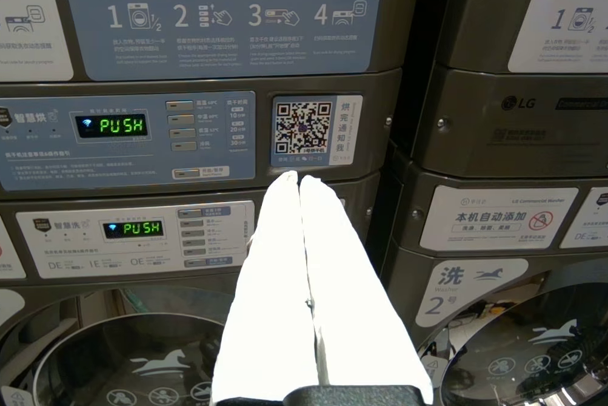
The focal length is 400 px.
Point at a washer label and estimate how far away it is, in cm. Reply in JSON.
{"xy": [481, 218], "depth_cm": 54.4}
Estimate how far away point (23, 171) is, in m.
0.430
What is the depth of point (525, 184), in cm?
51.5
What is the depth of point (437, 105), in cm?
47.6
